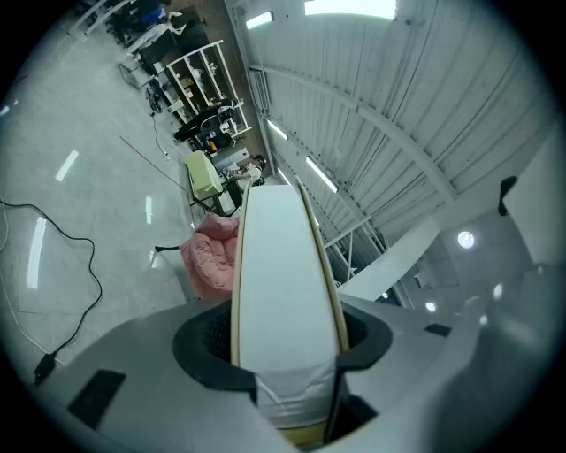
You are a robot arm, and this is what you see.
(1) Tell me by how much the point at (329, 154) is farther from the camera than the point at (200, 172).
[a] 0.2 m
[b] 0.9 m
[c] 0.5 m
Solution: b
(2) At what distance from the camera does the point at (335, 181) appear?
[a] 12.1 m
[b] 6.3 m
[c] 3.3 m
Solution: c
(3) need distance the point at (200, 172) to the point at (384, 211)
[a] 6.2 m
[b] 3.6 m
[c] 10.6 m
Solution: b
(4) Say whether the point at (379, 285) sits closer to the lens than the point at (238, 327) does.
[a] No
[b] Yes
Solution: a
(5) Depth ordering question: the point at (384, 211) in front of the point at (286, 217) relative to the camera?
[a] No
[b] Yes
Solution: a
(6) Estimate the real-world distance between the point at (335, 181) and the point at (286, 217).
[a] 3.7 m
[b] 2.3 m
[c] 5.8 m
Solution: a
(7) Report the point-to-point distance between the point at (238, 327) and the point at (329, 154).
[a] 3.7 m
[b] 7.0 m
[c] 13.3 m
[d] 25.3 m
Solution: a
